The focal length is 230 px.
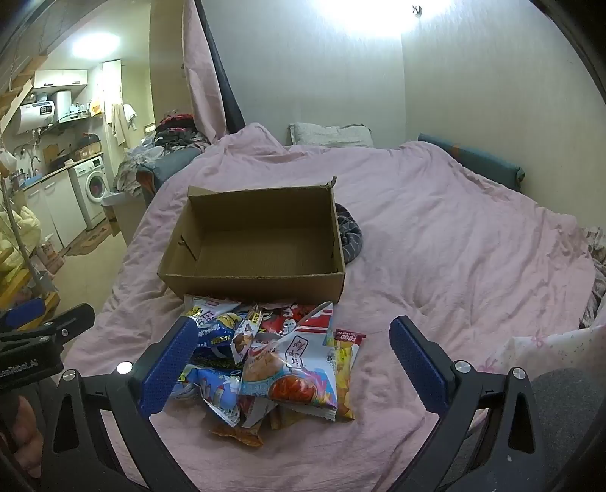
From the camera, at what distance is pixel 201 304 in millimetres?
305

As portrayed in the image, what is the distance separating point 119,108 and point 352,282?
3.42 metres

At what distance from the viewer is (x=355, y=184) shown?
2.623 feet

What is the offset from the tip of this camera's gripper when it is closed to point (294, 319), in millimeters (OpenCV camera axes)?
(0, 50, 161)

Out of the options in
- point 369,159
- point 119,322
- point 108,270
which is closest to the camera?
point 119,322

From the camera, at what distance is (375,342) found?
11.55 inches

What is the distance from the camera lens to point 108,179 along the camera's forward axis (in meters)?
2.24

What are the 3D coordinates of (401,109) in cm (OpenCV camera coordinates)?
(89.5, -118.6, 153.0)

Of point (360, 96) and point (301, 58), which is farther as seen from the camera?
point (360, 96)

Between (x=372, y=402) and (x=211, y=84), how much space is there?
1482 millimetres

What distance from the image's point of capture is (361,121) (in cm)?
159.9

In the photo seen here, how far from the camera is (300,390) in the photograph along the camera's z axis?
0.15 m

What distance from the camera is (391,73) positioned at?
4.489 feet

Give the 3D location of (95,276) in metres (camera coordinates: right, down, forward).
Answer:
(-1.441, 0.181, 1.240)

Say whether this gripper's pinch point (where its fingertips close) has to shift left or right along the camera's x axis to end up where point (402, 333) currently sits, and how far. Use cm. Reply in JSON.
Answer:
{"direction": "right", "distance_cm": 4.9}

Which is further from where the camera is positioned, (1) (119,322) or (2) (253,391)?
(1) (119,322)

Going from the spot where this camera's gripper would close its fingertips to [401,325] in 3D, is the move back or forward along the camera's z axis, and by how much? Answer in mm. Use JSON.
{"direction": "back", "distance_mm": 32}

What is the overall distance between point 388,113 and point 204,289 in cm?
193.4

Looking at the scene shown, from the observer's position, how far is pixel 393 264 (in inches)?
16.88

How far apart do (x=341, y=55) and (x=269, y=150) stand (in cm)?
112.7

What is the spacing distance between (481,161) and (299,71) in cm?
139.1

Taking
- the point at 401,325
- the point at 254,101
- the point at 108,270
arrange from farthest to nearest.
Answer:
1. the point at 254,101
2. the point at 108,270
3. the point at 401,325

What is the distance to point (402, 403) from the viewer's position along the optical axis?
204 mm

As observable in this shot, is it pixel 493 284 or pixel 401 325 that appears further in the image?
pixel 493 284

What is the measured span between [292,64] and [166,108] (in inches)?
39.91

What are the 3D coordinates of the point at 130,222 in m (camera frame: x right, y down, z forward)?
(-0.754, -0.138, 0.888)

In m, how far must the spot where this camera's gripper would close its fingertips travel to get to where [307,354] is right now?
0.08
